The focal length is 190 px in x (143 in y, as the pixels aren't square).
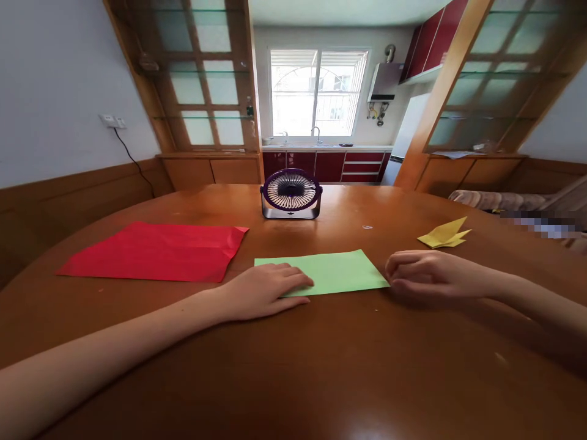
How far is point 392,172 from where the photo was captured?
8.663 ft

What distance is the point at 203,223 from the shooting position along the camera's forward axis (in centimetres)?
51.1

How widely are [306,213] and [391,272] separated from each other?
0.323 m

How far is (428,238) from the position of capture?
17.41 inches

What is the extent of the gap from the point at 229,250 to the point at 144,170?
1.620 metres

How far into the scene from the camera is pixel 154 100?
61.04 inches

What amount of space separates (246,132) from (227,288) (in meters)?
1.940

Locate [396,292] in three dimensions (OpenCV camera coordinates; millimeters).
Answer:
(155, 146, 299)

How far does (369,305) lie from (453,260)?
137mm

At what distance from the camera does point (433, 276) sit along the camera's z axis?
9.81 inches

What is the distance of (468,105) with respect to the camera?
1661 mm

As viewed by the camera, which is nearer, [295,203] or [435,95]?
[295,203]

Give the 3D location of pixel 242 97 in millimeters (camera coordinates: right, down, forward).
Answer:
(-412, -1321, 1575)

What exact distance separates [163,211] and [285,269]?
0.527m

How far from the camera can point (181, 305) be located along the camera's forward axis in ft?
0.708

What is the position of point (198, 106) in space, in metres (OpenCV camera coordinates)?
(-0.808, -1.275, 1.636)

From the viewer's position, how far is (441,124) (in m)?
1.699

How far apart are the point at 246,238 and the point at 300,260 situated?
15.5 centimetres

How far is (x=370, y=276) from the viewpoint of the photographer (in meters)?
0.322
